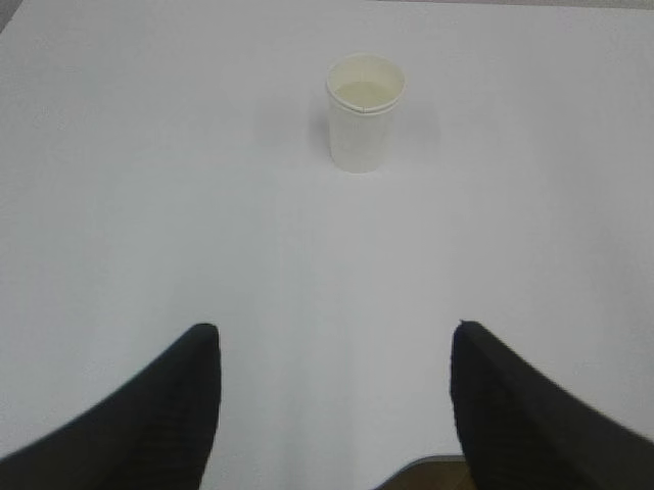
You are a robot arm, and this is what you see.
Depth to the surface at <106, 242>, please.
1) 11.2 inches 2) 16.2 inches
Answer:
2
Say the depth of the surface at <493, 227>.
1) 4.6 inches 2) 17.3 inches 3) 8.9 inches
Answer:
2
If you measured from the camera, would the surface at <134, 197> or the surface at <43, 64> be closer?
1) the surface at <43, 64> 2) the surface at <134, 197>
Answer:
2
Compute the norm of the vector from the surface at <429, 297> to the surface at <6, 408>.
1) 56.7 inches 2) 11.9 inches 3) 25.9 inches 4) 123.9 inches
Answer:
2
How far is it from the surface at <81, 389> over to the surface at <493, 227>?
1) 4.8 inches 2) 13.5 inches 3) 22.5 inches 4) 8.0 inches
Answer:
2
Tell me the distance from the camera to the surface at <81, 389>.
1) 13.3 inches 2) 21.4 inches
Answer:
1
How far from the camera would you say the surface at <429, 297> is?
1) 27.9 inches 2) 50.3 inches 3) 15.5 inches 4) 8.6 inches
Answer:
3
